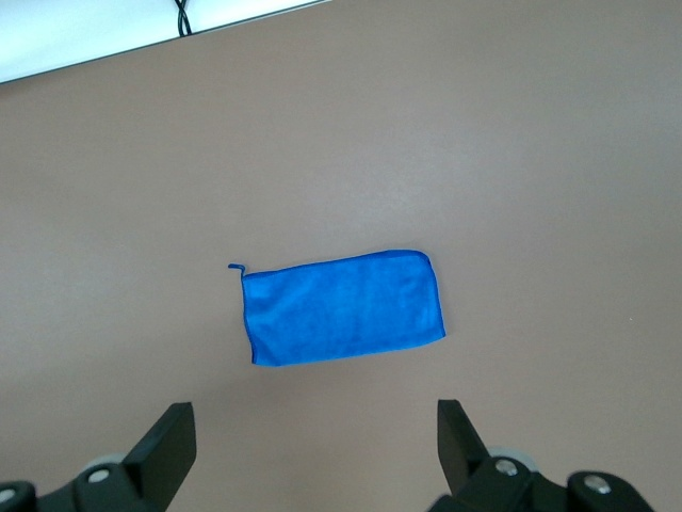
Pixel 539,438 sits 63.3 cm from the camera.
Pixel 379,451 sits 63.7 cm from the camera.
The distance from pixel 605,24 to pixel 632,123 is 15.2 cm.
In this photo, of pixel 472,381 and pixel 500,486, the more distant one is pixel 472,381.
